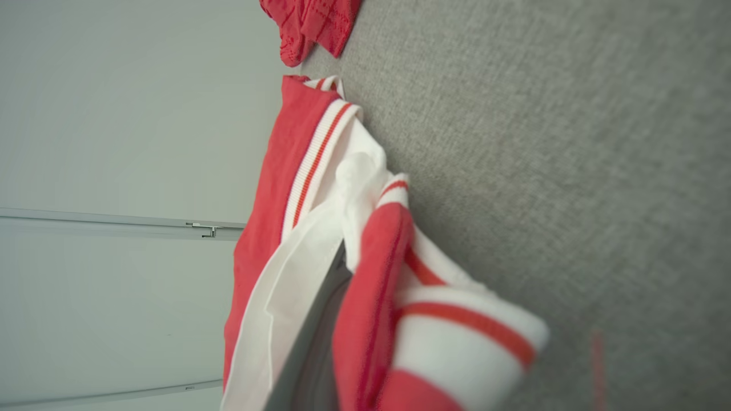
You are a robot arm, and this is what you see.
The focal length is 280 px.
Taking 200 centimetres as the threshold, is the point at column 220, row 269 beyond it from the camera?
No
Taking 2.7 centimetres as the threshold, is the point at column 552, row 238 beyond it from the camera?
Yes
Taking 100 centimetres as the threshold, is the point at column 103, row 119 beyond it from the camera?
No
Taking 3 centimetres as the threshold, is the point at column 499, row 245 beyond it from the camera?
Yes
